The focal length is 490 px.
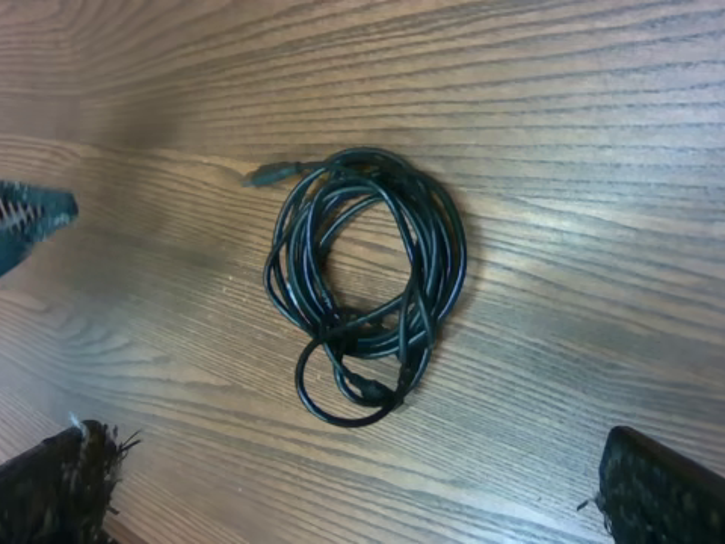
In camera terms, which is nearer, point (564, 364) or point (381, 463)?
point (564, 364)

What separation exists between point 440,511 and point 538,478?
65 millimetres

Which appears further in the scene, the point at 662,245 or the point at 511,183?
the point at 511,183

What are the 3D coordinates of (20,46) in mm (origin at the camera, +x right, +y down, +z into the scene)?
(-333, -220, 474)

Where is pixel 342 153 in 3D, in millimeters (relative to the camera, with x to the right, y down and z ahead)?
(-12, -69, 286)

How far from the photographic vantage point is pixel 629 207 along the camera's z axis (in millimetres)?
226

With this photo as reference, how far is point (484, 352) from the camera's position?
26.8 cm

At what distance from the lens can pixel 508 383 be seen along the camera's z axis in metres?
0.263

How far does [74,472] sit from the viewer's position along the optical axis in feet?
0.260

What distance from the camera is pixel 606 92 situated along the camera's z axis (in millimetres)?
226

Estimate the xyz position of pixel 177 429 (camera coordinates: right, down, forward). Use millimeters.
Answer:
(-153, 131, 406)

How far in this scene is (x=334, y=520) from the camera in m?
0.331

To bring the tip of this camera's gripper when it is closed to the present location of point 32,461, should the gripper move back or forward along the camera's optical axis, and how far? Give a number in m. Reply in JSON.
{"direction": "back", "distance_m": 0.021}

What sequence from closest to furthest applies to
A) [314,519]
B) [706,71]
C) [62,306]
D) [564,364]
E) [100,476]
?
[100,476] < [706,71] < [564,364] < [314,519] < [62,306]

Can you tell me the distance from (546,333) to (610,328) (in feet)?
0.100

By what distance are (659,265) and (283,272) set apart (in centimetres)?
21.6

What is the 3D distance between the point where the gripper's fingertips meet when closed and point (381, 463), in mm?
231

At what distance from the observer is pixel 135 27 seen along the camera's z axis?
0.387m

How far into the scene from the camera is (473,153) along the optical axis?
26.1 centimetres

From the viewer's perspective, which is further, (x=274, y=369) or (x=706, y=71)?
(x=274, y=369)

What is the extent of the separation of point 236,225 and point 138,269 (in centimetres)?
12.0

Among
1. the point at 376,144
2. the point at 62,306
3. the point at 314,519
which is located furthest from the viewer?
the point at 62,306

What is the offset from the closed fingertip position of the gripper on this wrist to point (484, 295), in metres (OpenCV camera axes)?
(0.065, -0.022, 0.170)

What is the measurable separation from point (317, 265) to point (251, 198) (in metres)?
0.080

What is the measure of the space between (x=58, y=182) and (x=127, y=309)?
14.8 centimetres

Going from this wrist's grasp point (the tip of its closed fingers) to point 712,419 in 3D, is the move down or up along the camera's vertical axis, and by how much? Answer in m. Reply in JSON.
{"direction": "down", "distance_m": 0.032}

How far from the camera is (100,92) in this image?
416 mm
